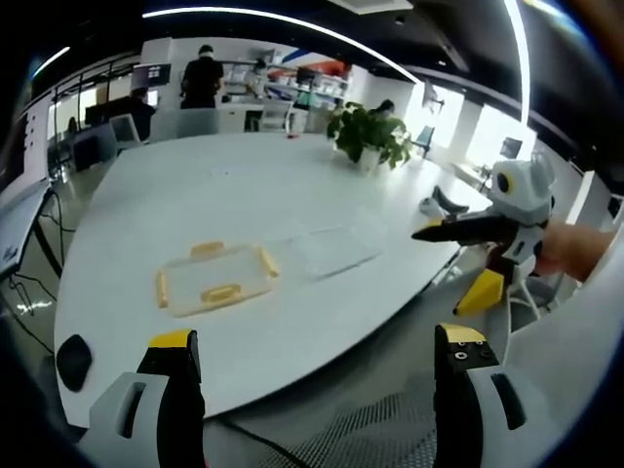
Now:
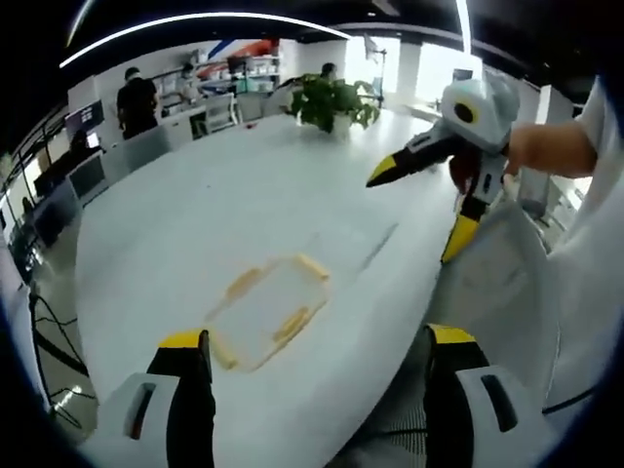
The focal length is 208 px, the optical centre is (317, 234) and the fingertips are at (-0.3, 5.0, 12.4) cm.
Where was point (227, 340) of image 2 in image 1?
[170, 285]
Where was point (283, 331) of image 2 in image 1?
[210, 295]
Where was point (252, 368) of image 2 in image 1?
[176, 314]
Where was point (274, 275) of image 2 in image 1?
[234, 256]
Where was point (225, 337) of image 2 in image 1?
[170, 283]
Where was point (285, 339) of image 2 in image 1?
[212, 305]
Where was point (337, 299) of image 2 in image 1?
[278, 295]
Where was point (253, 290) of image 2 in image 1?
[212, 261]
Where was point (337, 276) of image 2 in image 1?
[290, 277]
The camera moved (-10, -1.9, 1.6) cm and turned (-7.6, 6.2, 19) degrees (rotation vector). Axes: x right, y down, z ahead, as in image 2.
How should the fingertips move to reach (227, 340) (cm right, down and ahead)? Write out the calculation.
Match in image 1: (170, 285)
Lens distortion: too large to triangulate
Depth ≈ 23.4 cm
Right of the camera ≈ -12.1 cm
Down from the camera ≈ 14.2 cm
From the fingertips = (right, down, depth) − fingertips = (-12.1, 14.2, 23.4) − (-0.3, 5.0, 12.4) = (-11.8, 9.2, 11.0) cm
Is that point where the fingertips would close? no
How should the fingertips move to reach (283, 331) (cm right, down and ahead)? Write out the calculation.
Match in image 1: (210, 295)
Lens distortion: too large to triangulate
Depth ≈ 22.6 cm
Right of the camera ≈ -4.1 cm
Down from the camera ≈ 11.5 cm
From the fingertips = (right, down, depth) − fingertips = (-4.1, 11.5, 22.6) − (-0.3, 5.0, 12.4) = (-3.8, 6.5, 10.2) cm
Is that point where the fingertips would close? no
